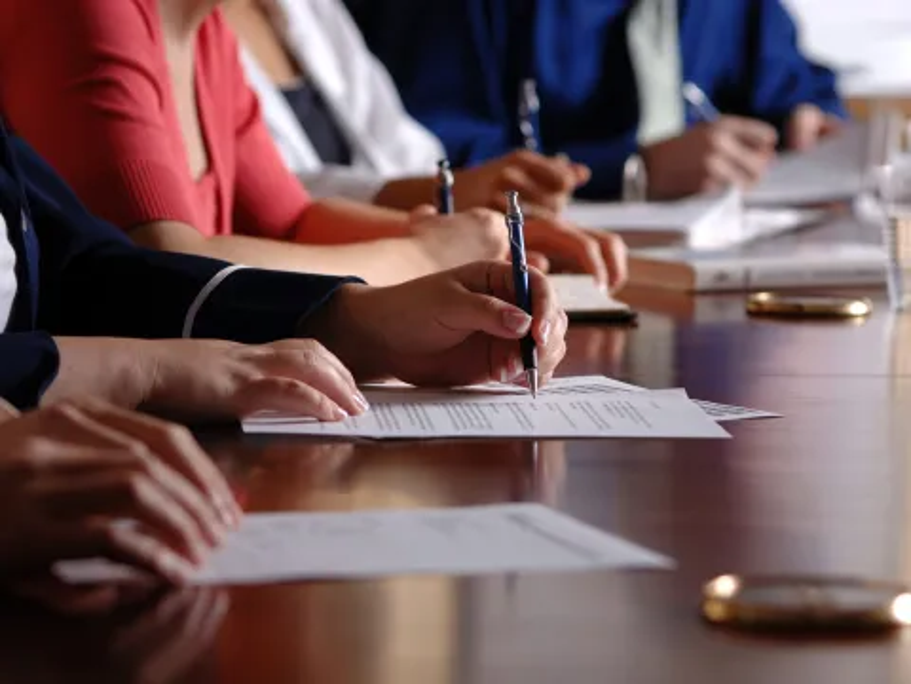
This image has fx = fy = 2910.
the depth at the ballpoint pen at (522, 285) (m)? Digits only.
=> 1.9
